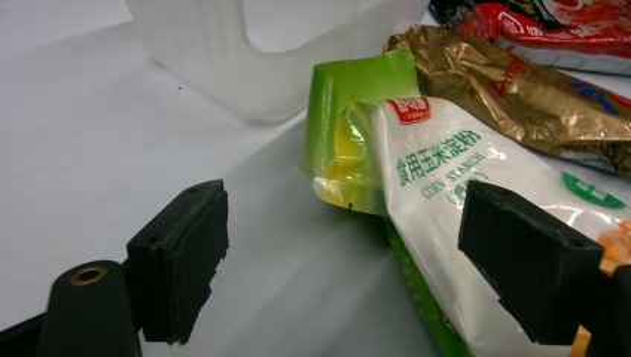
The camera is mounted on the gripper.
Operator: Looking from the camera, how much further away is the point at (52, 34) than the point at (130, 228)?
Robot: 9.7 cm
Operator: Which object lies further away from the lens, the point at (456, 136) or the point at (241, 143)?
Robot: the point at (241, 143)
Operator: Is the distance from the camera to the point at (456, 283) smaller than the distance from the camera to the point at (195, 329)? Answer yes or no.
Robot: yes
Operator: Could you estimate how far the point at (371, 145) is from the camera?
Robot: 13.6 cm
